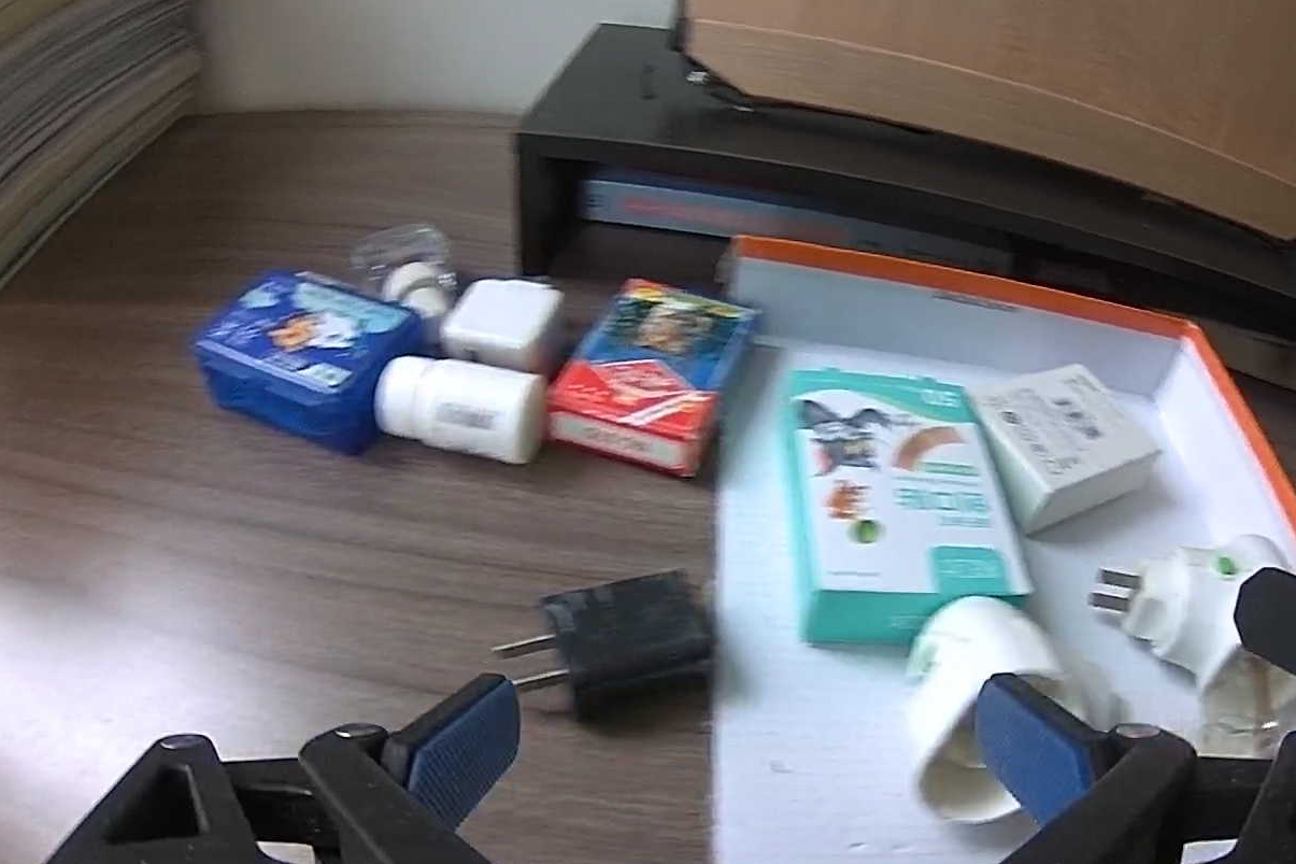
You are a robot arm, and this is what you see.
**Question:** If the camera had to face away from the orange-rimmed white box located at (1251, 440), which way would it rotate, left or right?
**Answer:** left

**Question:** Looking from the bottom of the picture upward, is the white charger cube located at (502, 322) seen later than the white cylinder located at (964, 653)?
**Answer:** yes

**Question:** With the camera turned upside down around its lens axis, which side of the white cylinder located at (964, 653) would the black plug adapter be on, left or right?
**Answer:** right

**Question:** To drag the white carton located at (1062, 445) away from the centre of the photo, which way should it be pulled, right or left?
**Answer:** right

